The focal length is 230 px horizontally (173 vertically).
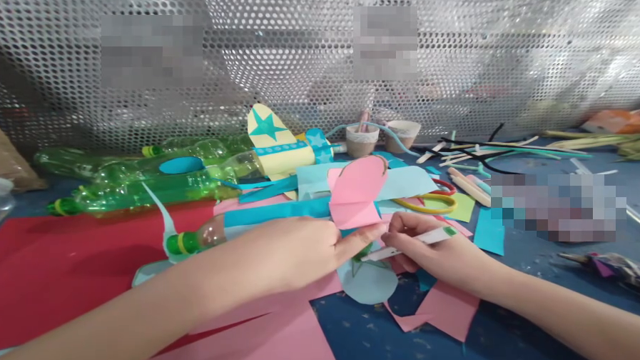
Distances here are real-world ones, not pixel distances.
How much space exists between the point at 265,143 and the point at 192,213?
0.19 meters

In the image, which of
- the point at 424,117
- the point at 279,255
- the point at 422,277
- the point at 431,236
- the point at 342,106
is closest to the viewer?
the point at 279,255

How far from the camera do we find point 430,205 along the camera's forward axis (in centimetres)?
32.8

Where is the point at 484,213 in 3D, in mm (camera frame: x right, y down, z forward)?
(238, 65, 307)

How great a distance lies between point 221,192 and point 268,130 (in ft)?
0.59

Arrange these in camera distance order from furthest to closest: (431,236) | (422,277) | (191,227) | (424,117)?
(424,117) > (191,227) > (422,277) > (431,236)

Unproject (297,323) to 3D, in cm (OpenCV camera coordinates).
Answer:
(-2.0, 16.3, 18.0)

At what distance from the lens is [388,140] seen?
1.711 ft

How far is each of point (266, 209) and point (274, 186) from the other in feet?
0.52

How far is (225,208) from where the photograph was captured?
0.33 m

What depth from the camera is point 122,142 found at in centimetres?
60.8

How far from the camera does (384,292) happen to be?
19.9cm

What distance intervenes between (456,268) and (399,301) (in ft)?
0.23

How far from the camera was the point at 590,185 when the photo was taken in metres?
0.34

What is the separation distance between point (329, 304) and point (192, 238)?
0.530 ft

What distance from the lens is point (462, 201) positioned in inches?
13.04

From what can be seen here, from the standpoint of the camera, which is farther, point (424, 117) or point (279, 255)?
point (424, 117)

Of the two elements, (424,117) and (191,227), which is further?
(424,117)

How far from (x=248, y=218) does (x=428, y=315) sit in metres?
0.20

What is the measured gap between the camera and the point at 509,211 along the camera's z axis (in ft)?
1.06

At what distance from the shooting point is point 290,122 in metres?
0.98

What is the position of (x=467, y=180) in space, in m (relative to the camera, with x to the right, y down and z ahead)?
(0.254, 0.001, 0.373)
